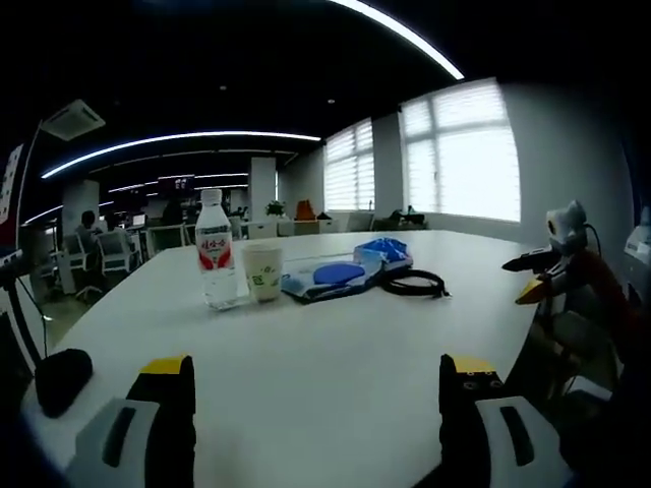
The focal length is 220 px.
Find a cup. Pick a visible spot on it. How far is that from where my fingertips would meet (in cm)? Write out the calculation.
Where the fingertips would meet: pixel (317, 341), depth: about 12.4 cm
Cup: pixel (262, 258), depth: about 31.0 cm
Forward = object depth - fingertip depth = 31.0 - 12.4 = 18.6 cm
Right of the fingertips: about -8.4 cm
Down from the fingertips: about -5.0 cm
Straight-line distance = sqrt(forward^2 + right^2 + down^2) = sqrt(18.6^2 + (-8.4)^2 + (-5.0)^2) = 21.0 cm
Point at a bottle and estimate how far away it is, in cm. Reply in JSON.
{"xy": [214, 234], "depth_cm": 26.8}
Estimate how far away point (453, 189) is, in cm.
228.5
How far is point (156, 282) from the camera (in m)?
0.414
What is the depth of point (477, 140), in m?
1.782
